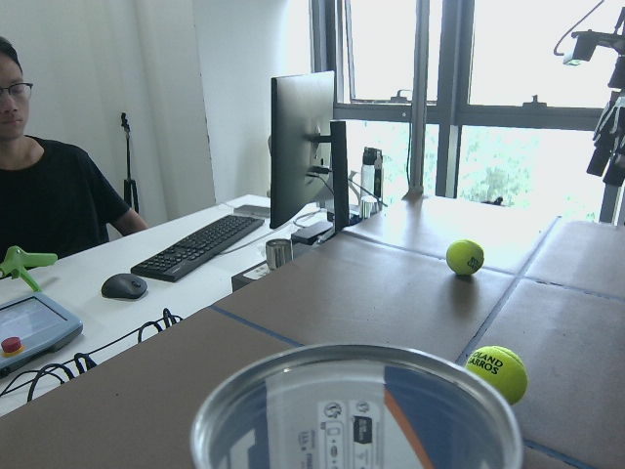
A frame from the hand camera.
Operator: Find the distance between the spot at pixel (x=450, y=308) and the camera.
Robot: about 736 mm
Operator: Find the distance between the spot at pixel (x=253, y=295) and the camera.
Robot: about 794 mm
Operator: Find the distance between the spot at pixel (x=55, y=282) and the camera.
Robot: about 1098 mm
